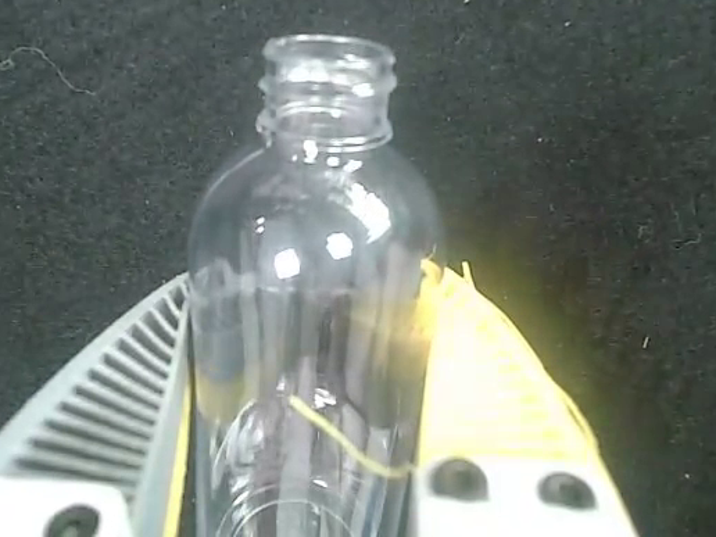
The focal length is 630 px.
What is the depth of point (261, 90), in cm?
14.3
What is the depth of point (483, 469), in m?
0.077
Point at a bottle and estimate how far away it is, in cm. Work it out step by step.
Pixel: (279, 364)
Edge pixels: (190, 285), (419, 285)
Span in the image = 419 - 190 = 229 px
True span: about 4.2 cm
Depth = focal length * true span / span in the image = 630 * 4.2 / 229 = 11.6 cm
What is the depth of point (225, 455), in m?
0.111
